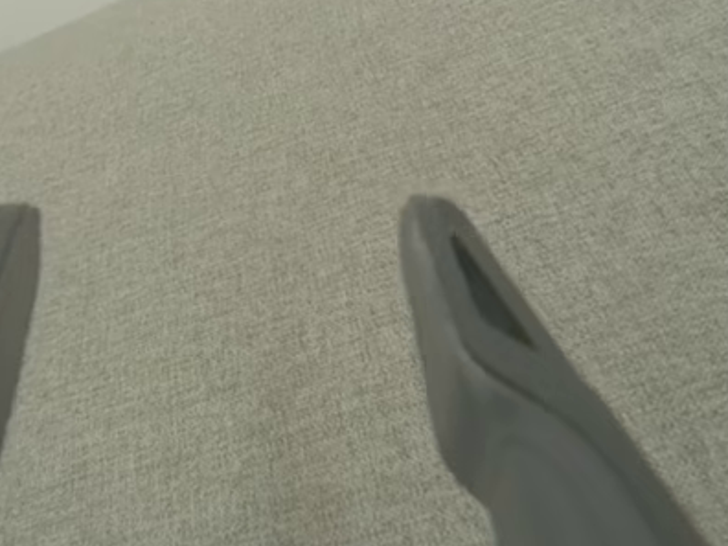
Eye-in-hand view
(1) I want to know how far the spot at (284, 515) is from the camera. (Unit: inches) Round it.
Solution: 7
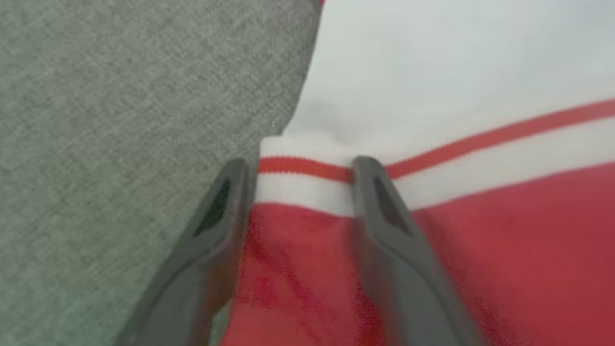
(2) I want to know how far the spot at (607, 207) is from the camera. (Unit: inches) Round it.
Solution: 4
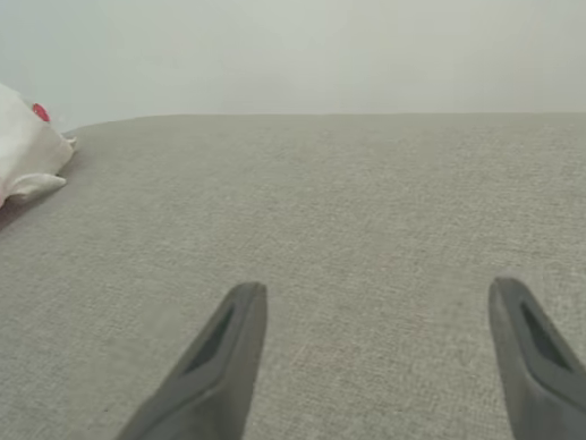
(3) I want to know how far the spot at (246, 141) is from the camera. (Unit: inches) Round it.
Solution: 16
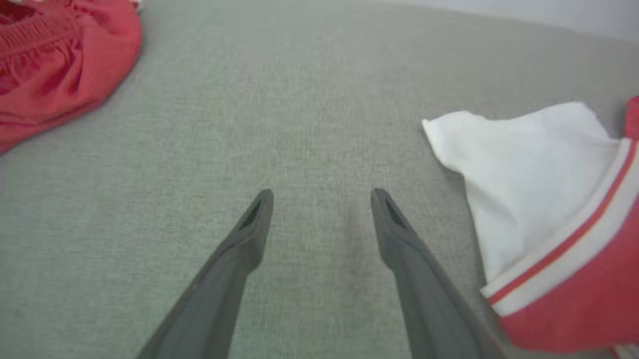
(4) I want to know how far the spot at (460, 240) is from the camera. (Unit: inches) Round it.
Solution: 5
